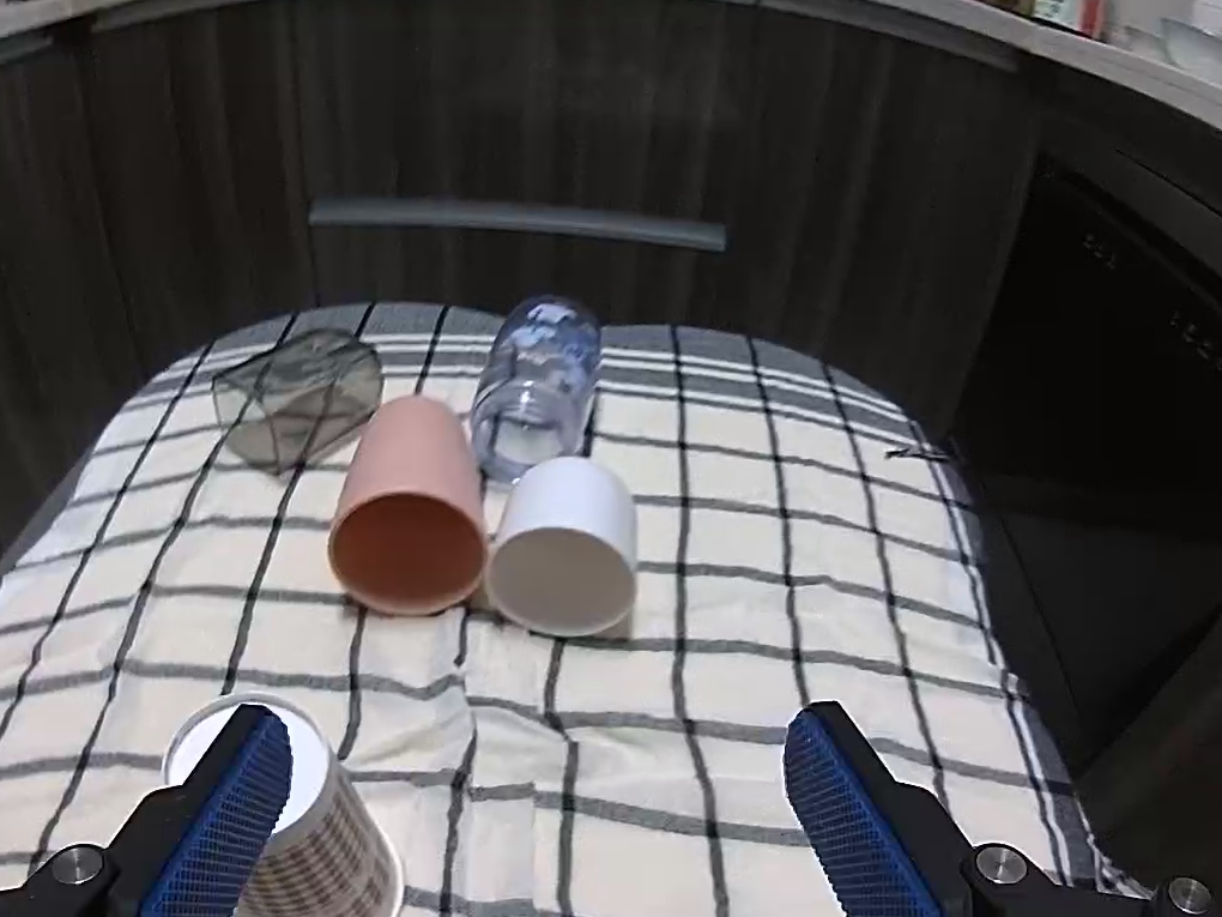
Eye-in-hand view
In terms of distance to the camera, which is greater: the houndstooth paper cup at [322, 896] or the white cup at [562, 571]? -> the white cup
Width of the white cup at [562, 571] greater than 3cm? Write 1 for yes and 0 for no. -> 1
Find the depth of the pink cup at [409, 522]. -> 36.3cm
